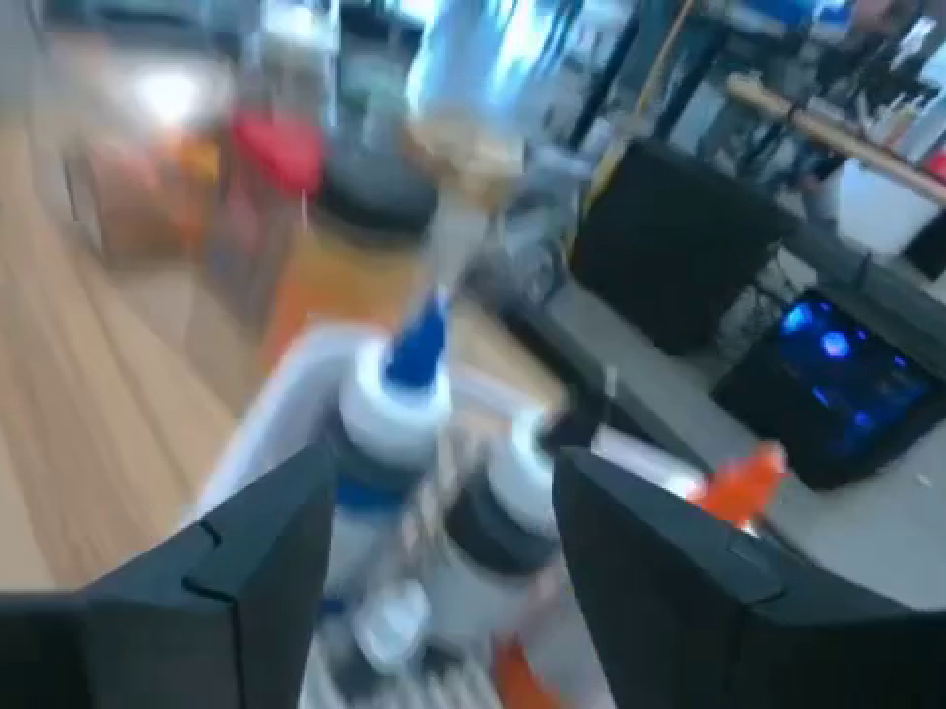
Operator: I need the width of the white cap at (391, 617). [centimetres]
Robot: 2.4
